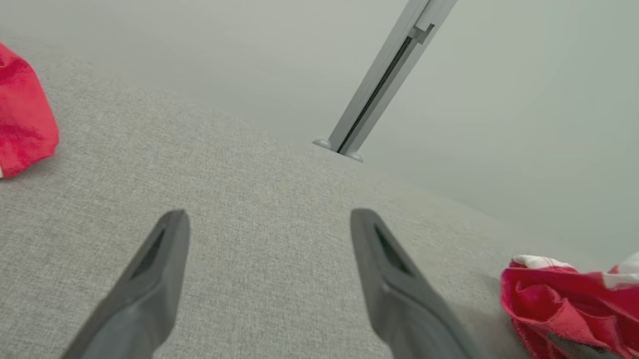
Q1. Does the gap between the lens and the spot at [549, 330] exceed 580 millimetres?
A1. No.

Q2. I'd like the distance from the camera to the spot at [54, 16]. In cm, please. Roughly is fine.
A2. 61 centimetres.

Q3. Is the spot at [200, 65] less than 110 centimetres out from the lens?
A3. Yes.

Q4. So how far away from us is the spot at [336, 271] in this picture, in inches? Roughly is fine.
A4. 10 inches.

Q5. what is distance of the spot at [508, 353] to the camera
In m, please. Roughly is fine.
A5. 0.29 metres.

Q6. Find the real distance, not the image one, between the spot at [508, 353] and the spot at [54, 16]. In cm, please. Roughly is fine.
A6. 74 centimetres.

